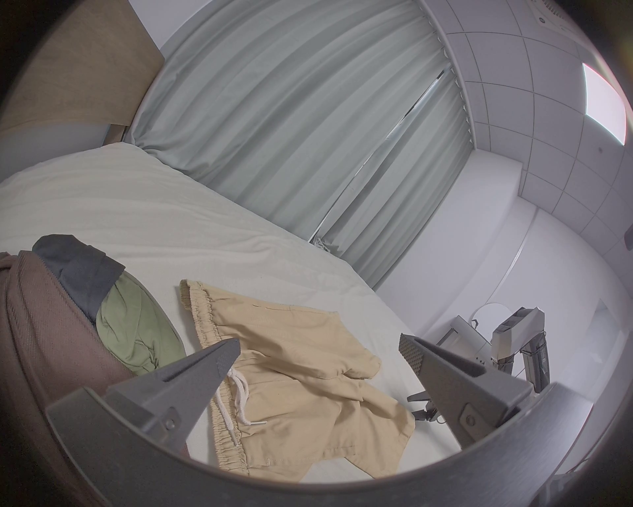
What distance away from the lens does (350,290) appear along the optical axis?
94.6cm

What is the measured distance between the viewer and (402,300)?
2029 millimetres

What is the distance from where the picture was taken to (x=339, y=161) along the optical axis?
113.4 centimetres

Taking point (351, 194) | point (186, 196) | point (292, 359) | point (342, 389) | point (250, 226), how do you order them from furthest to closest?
1. point (351, 194)
2. point (250, 226)
3. point (186, 196)
4. point (342, 389)
5. point (292, 359)

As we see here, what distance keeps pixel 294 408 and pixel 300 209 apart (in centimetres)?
117.5

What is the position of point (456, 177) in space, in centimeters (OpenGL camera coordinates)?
(195.2, 106.1, -183.1)

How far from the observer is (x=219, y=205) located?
73.7 centimetres

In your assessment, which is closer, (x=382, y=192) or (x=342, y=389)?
(x=342, y=389)

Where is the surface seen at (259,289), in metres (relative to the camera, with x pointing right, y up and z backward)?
(-0.145, -0.091, -0.424)

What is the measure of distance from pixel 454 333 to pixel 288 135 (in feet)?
9.21

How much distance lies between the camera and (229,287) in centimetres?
35.1

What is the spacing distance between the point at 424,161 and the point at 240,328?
200.8cm

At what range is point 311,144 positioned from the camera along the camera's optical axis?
0.99m

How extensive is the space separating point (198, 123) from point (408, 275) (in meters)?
2.48

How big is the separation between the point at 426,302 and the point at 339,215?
1.59 m

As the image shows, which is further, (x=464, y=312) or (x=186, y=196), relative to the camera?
(x=464, y=312)

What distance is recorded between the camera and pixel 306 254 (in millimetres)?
1007

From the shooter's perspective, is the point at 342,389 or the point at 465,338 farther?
the point at 465,338

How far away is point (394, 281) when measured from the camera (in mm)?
2123

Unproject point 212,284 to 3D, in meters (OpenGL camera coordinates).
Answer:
(-0.216, -0.063, -0.321)

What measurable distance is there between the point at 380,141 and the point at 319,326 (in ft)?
4.61

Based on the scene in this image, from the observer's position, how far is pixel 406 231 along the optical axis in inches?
74.18

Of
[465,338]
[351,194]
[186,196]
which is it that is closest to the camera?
[186,196]
